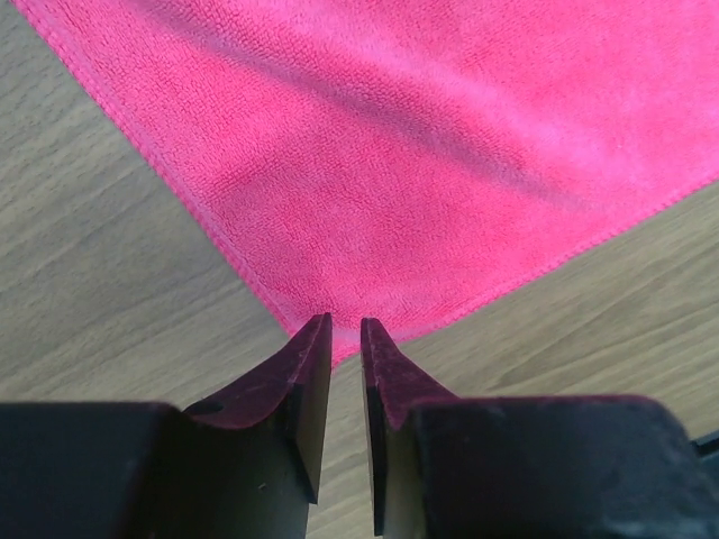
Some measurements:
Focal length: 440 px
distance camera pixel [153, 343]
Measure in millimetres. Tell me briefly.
The range from the camera to pixel [153, 343] is 187 mm.

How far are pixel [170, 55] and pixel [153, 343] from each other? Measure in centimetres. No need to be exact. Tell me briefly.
Going straight from pixel [170, 55] to pixel [153, 343] covers 11 cm.

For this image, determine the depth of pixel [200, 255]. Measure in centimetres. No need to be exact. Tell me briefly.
Pixel [200, 255] sits 17 cm from the camera.

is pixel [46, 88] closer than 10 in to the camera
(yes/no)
yes

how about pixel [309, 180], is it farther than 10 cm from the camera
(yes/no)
yes

